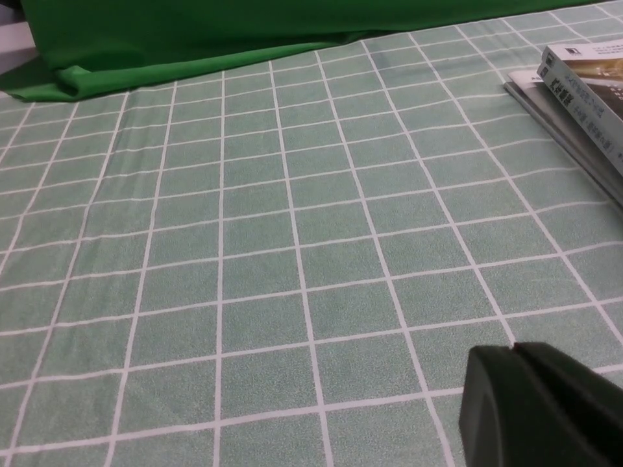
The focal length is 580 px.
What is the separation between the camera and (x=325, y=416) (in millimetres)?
273

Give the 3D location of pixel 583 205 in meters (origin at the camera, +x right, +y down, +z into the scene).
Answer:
(0.168, -0.017, 0.371)

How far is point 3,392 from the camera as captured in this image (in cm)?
30.1

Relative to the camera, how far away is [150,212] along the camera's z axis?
422mm

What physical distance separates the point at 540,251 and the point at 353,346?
12.6cm

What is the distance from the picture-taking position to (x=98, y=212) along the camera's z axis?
42.9 cm

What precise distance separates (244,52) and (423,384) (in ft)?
1.47

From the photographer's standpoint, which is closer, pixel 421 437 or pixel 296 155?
pixel 421 437

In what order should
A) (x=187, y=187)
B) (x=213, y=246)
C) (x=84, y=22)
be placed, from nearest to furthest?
(x=213, y=246)
(x=187, y=187)
(x=84, y=22)

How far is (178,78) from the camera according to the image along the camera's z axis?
608 millimetres

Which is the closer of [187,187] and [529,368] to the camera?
[529,368]

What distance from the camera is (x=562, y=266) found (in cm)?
33.2

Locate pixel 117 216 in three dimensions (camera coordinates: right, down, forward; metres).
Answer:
(-0.141, -0.012, 0.422)

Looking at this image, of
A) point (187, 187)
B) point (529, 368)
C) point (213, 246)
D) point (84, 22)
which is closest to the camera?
point (529, 368)

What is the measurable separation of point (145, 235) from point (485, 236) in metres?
0.22

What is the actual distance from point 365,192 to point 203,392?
186mm

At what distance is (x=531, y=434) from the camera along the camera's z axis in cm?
8.7

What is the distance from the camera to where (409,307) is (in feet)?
1.05

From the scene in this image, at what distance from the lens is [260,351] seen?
308 millimetres

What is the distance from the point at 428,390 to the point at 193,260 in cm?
17.1

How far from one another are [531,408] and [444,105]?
429 millimetres

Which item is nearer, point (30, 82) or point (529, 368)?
point (529, 368)

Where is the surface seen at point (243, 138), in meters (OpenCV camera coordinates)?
(-0.058, -0.080, 0.494)
